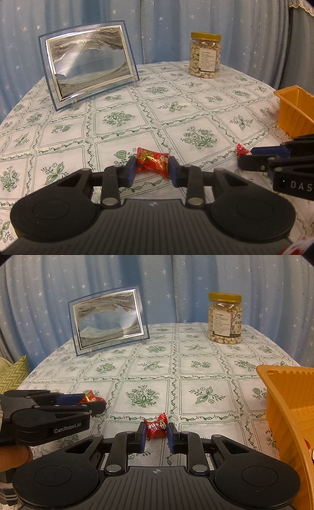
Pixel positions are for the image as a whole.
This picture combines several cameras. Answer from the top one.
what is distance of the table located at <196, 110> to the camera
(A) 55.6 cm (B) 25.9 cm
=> B
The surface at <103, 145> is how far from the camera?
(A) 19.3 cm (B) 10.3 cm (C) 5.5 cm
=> A
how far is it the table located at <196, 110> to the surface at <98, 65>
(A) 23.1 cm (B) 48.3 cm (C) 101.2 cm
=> A
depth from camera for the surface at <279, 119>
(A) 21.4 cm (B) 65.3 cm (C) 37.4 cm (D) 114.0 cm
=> A
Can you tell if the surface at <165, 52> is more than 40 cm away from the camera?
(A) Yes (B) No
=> A
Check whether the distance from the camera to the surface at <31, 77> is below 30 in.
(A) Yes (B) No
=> A
